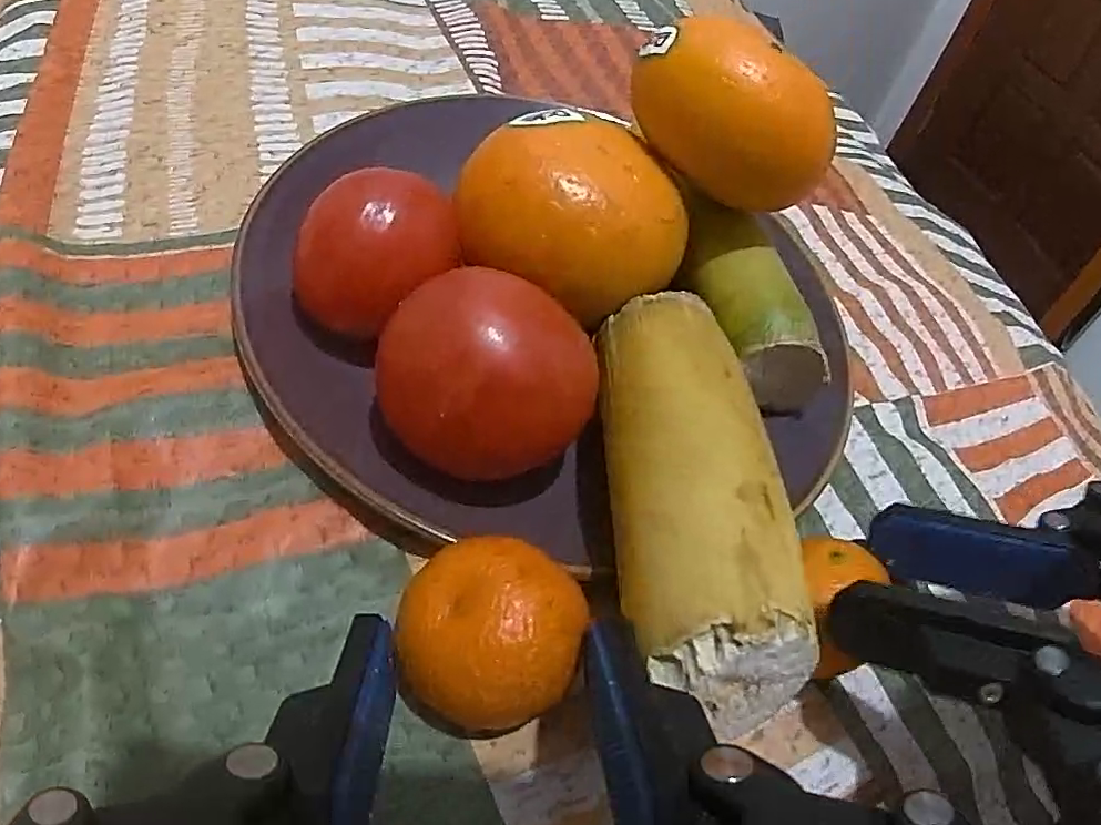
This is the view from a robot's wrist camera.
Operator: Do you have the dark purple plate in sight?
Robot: Yep
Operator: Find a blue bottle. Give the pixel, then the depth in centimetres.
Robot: I can't spot any blue bottle.
